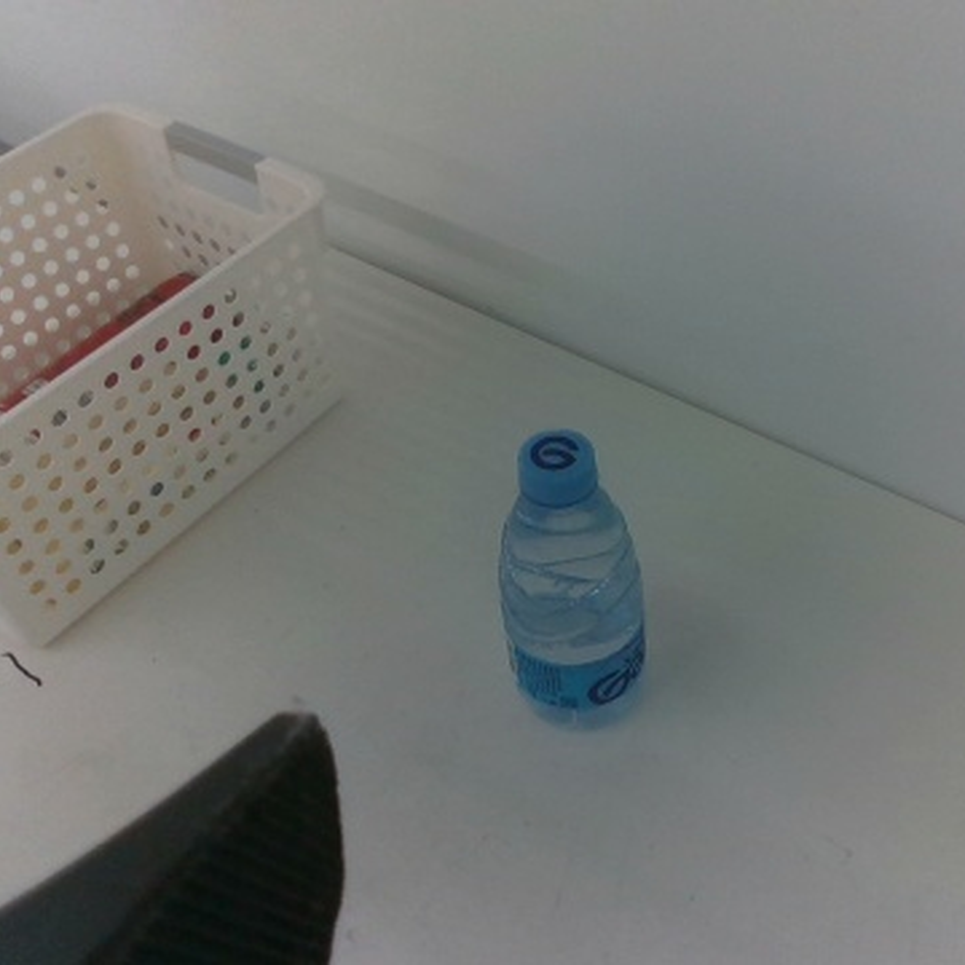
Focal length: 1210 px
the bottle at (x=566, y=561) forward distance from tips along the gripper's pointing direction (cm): 37
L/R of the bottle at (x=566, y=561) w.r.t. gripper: left
